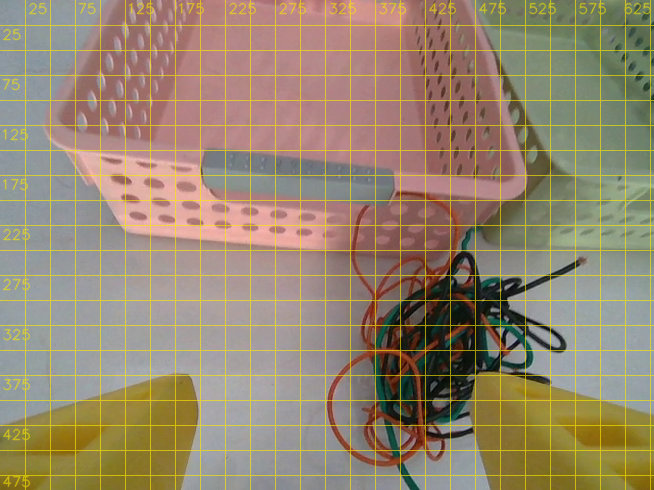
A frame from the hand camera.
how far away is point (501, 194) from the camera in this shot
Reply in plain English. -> The image puts point (501, 194) at a depth of 177mm.
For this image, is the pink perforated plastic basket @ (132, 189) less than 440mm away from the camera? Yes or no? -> Yes.
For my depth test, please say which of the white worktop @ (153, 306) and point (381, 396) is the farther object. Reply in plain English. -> Of the white worktop @ (153, 306) and point (381, 396), the more distant from the viewpoint is the white worktop @ (153, 306).
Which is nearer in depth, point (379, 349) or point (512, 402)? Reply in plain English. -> Of the two, point (379, 349) and point (512, 402), the one nearest the camera is point (512, 402).
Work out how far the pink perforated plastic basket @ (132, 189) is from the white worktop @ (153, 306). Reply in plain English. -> The vector from the pink perforated plastic basket @ (132, 189) to the white worktop @ (153, 306) has a length of 63mm.
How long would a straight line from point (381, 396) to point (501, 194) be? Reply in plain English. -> Point (381, 396) and point (501, 194) are 105mm apart.
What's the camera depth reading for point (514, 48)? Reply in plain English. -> Point (514, 48) appears at a camera distance of 396mm.
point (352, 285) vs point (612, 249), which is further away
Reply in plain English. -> Between point (352, 285) and point (612, 249), the object deeper in the scene is point (612, 249).
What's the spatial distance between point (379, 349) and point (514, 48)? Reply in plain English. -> Measured in 3D, the distance from point (379, 349) to point (514, 48) is 362mm.
